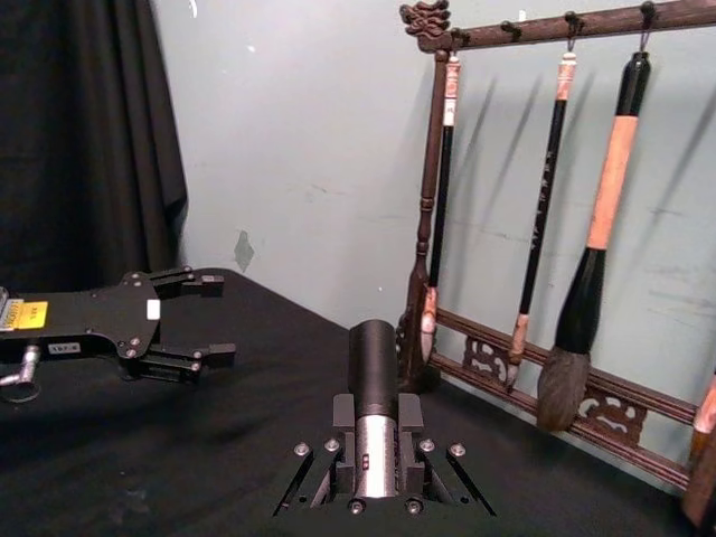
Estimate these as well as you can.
Q1. What is the depth value of the marker?
A1. 6.0in

